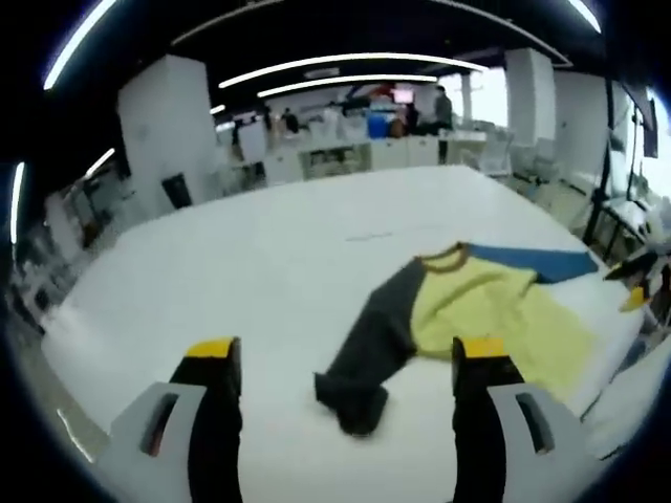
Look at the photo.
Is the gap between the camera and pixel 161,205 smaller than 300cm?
Yep
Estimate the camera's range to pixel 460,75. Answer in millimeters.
4153mm
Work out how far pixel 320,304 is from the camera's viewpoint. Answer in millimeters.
397mm
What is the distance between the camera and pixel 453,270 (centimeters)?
41.5cm
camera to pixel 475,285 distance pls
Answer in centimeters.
37.1cm
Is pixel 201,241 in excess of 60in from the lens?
Nope
